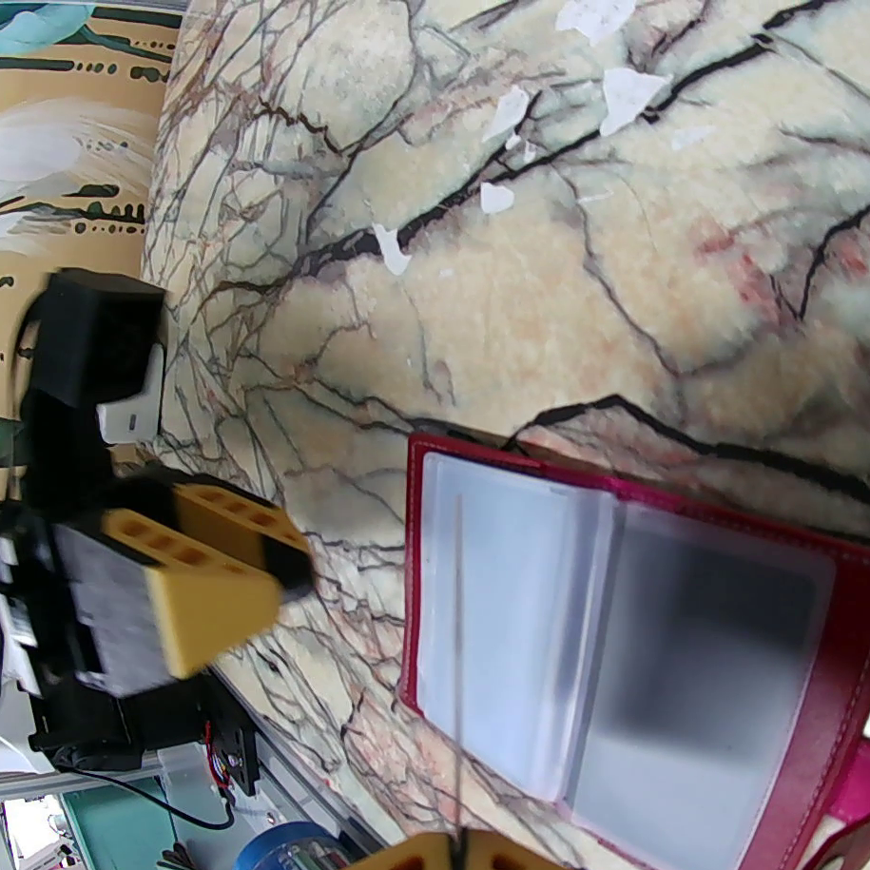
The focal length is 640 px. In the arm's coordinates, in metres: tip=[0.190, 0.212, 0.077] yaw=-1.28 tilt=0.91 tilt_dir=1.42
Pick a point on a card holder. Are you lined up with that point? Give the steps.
Card holder: pixel (670, 664)
Spot straight below the gripper: (702, 677)
Offset right in the picture ~ -0.009 m
Offset up in the picture ~ 0.002 m
Picture right, in the arm's axes = (cos(yaw), sin(yaw)) = (cos(-1.28), sin(-1.28)) = (0.287, -0.958)
Picture up, in the arm's axes = (-sin(yaw), cos(yaw)) = (0.958, 0.287)
Move = offset right * picture right + offset up * picture up = -0.009 * (0.287, -0.958) + 0.002 * (0.958, 0.287) = (-0.001, 0.009) m
New position = tip + move = (0.190, 0.212) + (-0.001, 0.009) = (0.189, 0.221) m
Length of the move = sqrt((-0.001)**2 + 0.009**2) = 0.009 m
Lined up (within 0.02 m)? 0.009 < 0.02, so yes
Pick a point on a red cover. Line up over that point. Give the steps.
Red cover: pixel (827, 776)
Spot straight below the gripper: (702, 677)
Offset right in the picture ~ 0.036 m
Offset up in the picture ~ -0.015 m
Picture right, in the arm's axes = (cos(yaw), sin(yaw)) = (cos(-1.28), sin(-1.28)) = (0.287, -0.958)
Picture up, in the arm's axes = (-sin(yaw), cos(yaw)) = (0.958, 0.287)
Move = offset right * picture right + offset up * picture up = 0.036 * (0.287, -0.958) + (-0.015) * (0.958, 0.287) = (-0.004, -0.039) m
New position = tip + move = (0.190, 0.212) + (-0.004, -0.039) = (0.186, 0.173) m
Length of the move = sqrt((-0.004)**2 + (-0.039)**2) = 0.039 m
Already lined up (within 0.02 m)? 0.039 >= 0.02, so no
